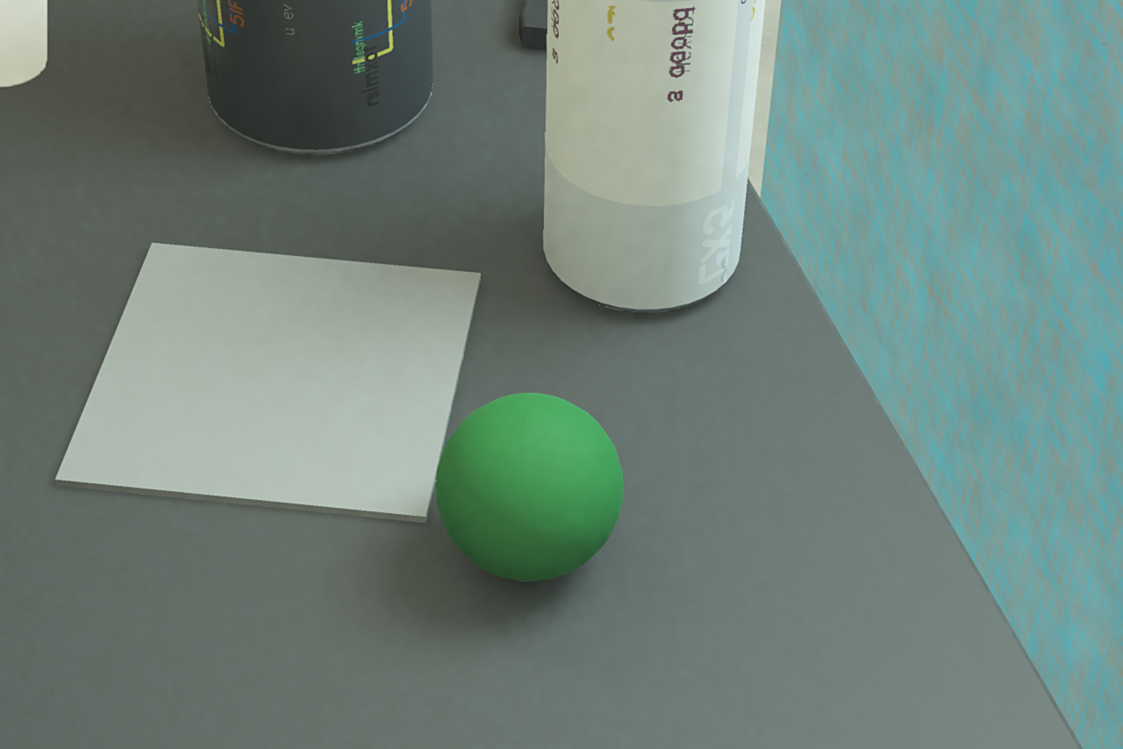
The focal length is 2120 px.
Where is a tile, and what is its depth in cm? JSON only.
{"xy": [277, 383], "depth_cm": 53.5}
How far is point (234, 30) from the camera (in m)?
0.581
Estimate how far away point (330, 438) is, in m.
0.521
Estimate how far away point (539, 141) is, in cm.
61.5
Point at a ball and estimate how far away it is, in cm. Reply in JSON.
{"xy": [529, 487], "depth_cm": 46.2}
